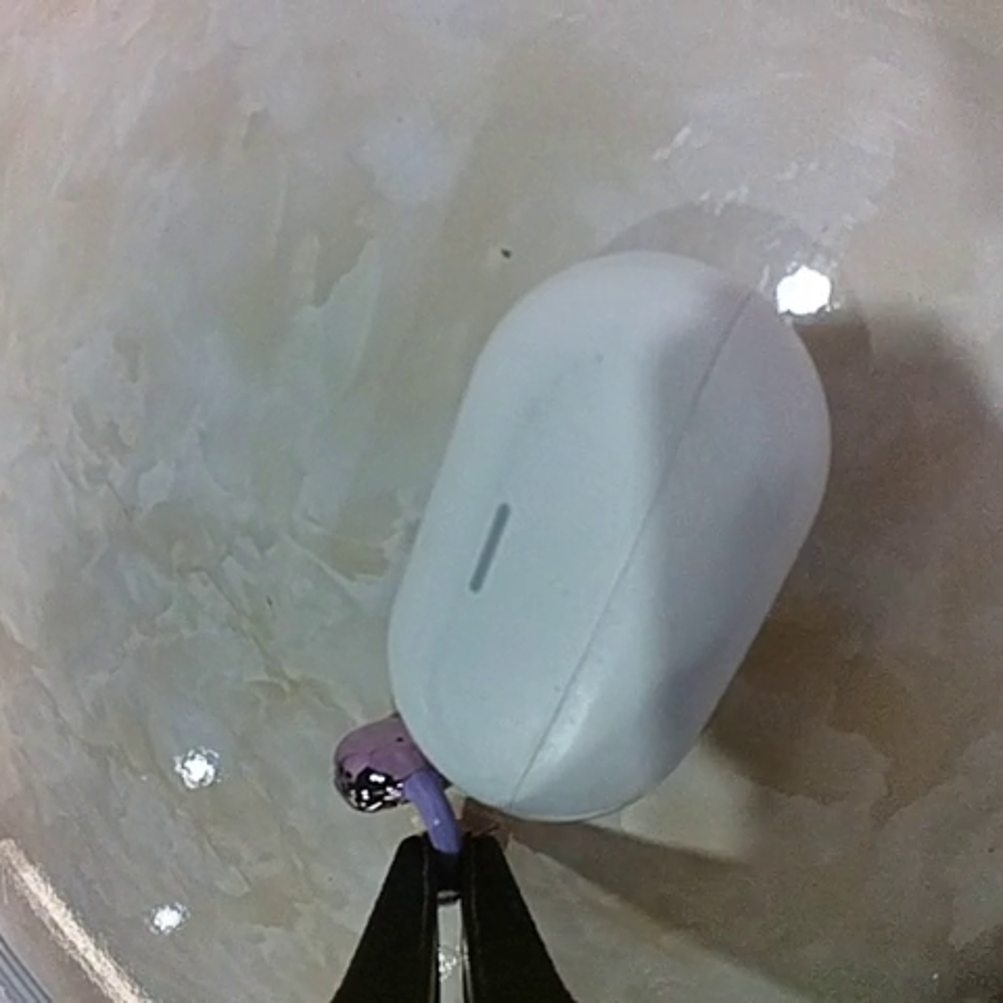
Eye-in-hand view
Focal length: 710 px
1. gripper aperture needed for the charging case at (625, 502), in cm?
3.7 cm
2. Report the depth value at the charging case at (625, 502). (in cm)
6.3 cm
